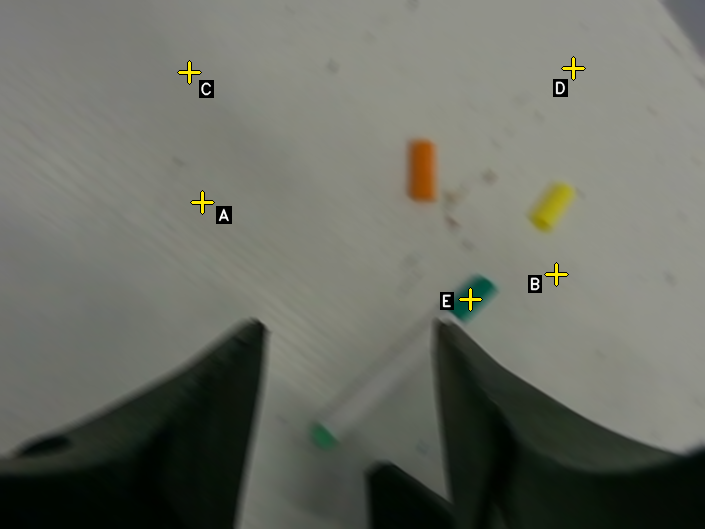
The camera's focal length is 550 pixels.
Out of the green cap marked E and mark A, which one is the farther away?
the green cap marked E
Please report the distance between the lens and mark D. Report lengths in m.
0.333m
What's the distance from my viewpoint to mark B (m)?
0.323m
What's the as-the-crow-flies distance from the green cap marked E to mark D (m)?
0.166m
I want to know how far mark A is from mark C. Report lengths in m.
0.058m
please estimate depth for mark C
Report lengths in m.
0.244m
